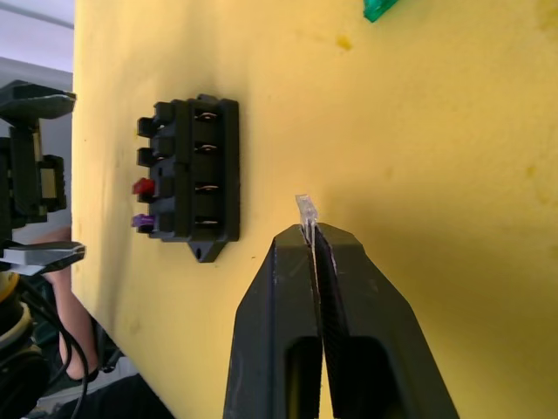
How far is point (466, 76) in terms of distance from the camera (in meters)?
0.082

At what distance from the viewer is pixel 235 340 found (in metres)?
0.062

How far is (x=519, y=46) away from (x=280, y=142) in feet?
0.261

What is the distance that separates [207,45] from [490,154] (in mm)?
159

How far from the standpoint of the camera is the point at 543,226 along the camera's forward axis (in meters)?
0.071

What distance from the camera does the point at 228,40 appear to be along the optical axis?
16.8cm

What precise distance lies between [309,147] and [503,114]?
0.060 m

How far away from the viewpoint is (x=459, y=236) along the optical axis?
0.270 feet

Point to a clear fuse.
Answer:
(304,209)

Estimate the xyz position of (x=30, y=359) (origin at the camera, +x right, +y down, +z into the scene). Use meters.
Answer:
(-0.241, 0.148, 0.328)

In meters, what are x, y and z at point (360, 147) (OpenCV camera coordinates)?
(0.025, -0.018, 0.105)

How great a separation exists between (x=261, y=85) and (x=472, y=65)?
8.4 cm

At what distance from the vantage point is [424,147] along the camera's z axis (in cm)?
9.0

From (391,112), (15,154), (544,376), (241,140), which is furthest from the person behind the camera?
(15,154)

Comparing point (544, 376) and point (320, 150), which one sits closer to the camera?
point (544, 376)

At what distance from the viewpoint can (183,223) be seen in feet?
0.468

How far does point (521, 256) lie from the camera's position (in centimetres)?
7.3

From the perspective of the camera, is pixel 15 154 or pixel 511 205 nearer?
pixel 511 205
